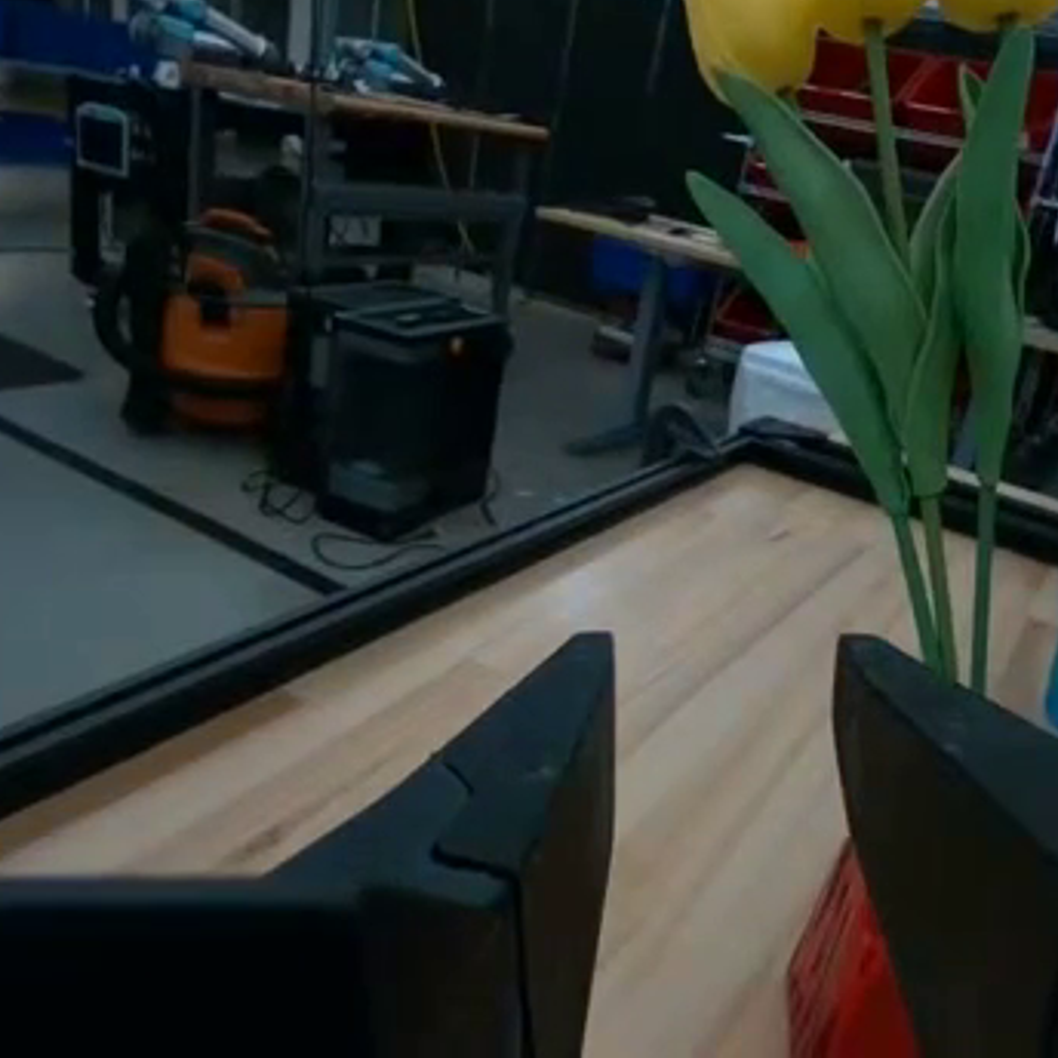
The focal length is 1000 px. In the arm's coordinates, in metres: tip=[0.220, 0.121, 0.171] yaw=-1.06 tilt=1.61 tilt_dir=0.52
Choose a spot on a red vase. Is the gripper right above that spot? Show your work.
Red vase: pixel (844, 998)
Where the gripper would land: below the image
Gap right in the image ~ 0.072 m
Gap up in the image ~ 0.121 m
Image right, in the arm's axes = (cos(yaw), sin(yaw)) = (cos(-1.06), sin(-1.06)) = (0.489, -0.872)
Image up, in the arm's axes = (-sin(yaw), cos(yaw)) = (0.872, 0.489)
Move = gap right * image right + gap up * image up = 0.072 * (0.489, -0.872) + 0.121 * (0.872, 0.489) = (0.141, -0.004) m
Goal = tip + move = (0.220, 0.121) + (0.141, -0.004) = (0.361, 0.117) m
Length of the move = sqrt(0.141**2 + (-0.004)**2) = 0.141 m
Lined up (within 0.02 m)? 0.141 >= 0.02, so no
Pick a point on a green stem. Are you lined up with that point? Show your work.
Green stem: pixel (899, 521)
Where the gripper would land: below the image
Gap right in the image ~ 0.061 m
Gap up in the image ~ 0.155 m
Image right, in the arm's axes = (cos(yaw), sin(yaw)) = (cos(-1.06), sin(-1.06)) = (0.489, -0.872)
Image up, in the arm's axes = (-sin(yaw), cos(yaw)) = (0.872, 0.489)
Move = gap right * image right + gap up * image up = 0.061 * (0.489, -0.872) + 0.155 * (0.872, 0.489) = (0.165, 0.023) m
Goal = tip + move = (0.220, 0.121) + (0.165, 0.023) = (0.385, 0.144) m
Length of the move = sqrt(0.165**2 + 0.023**2) = 0.167 m
Lined up (within 0.02 m)? 0.167 >= 0.02, so no
